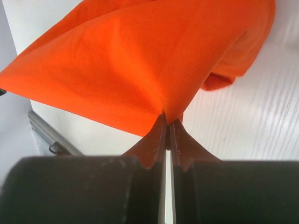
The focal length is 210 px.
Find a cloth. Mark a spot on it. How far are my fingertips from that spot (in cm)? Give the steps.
Where the fingertips would meet: pixel (167, 122), depth ~ 14.9 cm
Cloth: pixel (148, 57), depth ~ 14.9 cm
Forward = object depth - fingertip depth = 14.9 - 14.9 = 0.0 cm
Right of the fingertips ~ -1.4 cm
Down from the fingertips ~ -4.6 cm
Total distance = sqrt(forward**2 + right**2 + down**2) = sqrt(0.0**2 + (-1.4)**2 + (-4.6)**2) = 4.8 cm
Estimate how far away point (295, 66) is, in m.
0.176
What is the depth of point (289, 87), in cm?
18.5
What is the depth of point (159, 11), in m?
0.162
